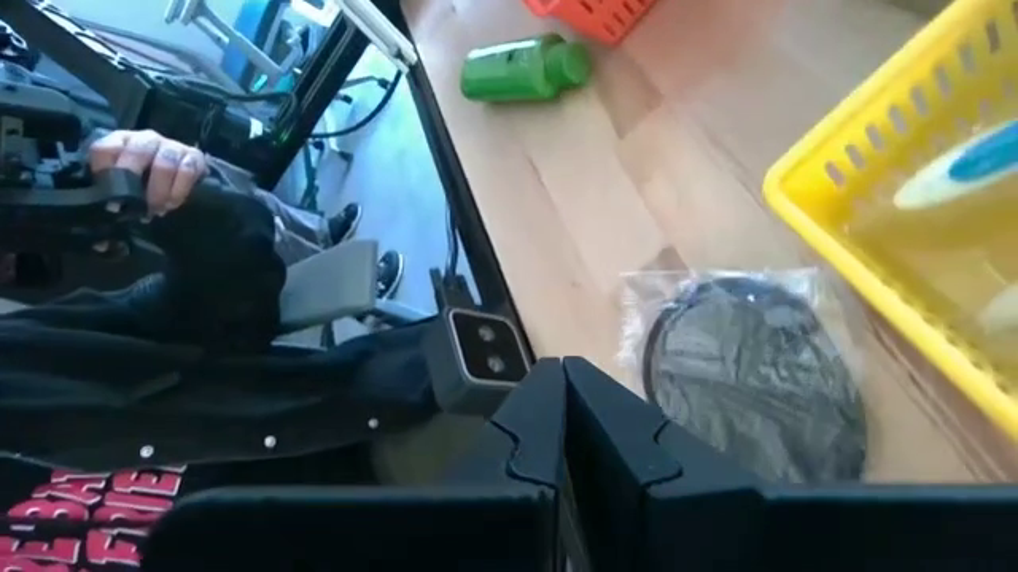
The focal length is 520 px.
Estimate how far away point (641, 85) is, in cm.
27.5
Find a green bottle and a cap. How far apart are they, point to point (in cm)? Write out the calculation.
Green bottle: pixel (520, 70), depth ~ 31.2 cm
Cap: pixel (567, 61), depth ~ 29.5 cm
Offset in the image plane ~ 2.6 cm
Depth offset = 31.2 - 29.5 = 1.7 cm
Total distance = sqrt(offset in the image plane**2 + depth offset**2) = sqrt(2.6**2 + 1.7**2) = 3.1 cm
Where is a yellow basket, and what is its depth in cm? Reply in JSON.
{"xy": [942, 88], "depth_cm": 14.4}
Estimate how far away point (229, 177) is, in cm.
57.2
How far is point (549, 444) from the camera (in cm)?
6.7
